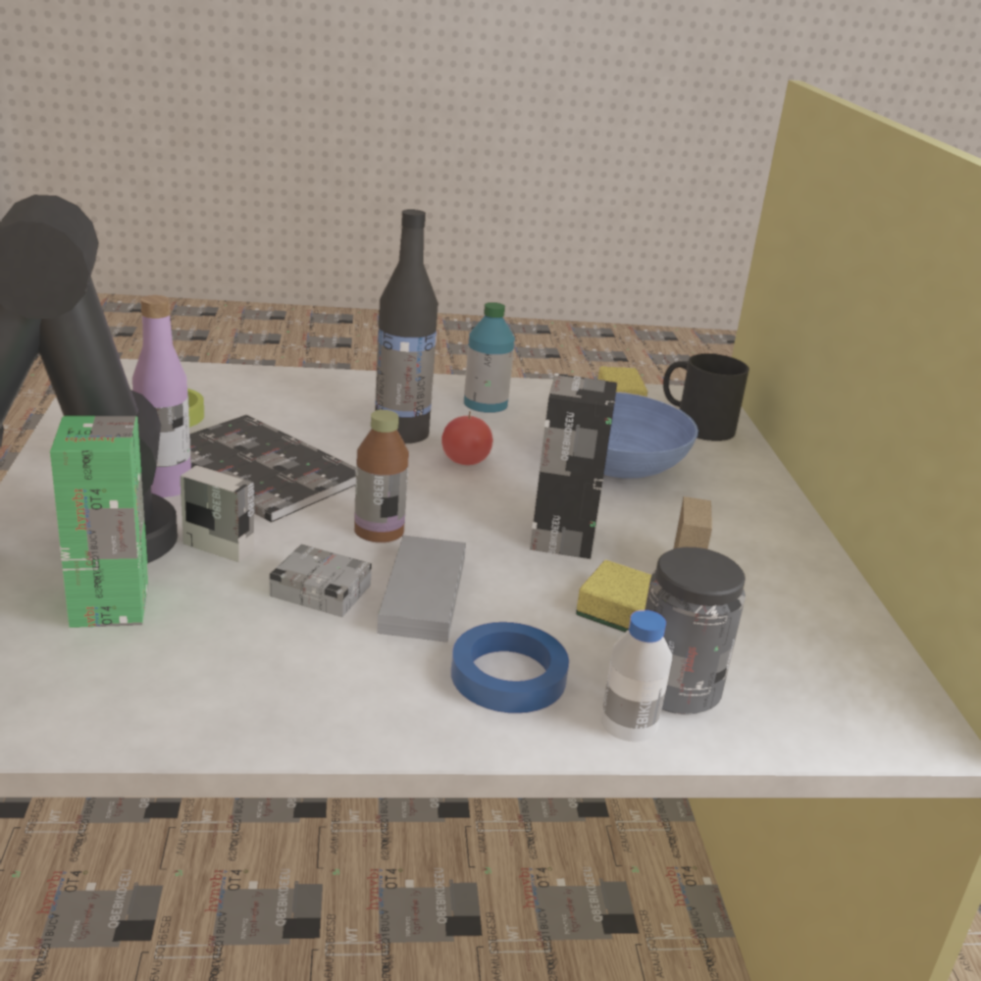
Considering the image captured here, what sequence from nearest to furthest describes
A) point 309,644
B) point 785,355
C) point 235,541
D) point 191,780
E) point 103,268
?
point 191,780 → point 309,644 → point 235,541 → point 785,355 → point 103,268

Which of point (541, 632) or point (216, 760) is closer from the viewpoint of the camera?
point (216, 760)

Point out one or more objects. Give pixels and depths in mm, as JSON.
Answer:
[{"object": "bottle", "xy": [164, 393], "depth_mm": 1229}]

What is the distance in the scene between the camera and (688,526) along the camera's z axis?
115.5 centimetres

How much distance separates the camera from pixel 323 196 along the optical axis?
3772 millimetres

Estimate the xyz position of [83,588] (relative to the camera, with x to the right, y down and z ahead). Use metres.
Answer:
(-0.382, 0.092, 1.033)

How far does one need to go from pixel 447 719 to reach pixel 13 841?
40.60 inches

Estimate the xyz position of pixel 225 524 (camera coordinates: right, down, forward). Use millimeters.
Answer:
(-281, 36, 1163)

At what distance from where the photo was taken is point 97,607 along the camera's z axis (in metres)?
1.05

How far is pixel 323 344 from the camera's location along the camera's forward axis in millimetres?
3619

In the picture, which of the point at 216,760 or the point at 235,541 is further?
the point at 235,541

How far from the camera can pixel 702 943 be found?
1.62 meters

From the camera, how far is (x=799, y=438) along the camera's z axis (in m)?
1.47

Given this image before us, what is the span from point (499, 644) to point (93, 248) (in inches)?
21.45

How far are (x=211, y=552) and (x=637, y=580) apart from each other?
0.46 metres

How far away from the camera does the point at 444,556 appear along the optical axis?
1180 mm

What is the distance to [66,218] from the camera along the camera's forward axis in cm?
101.8

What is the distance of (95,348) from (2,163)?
3.01 m
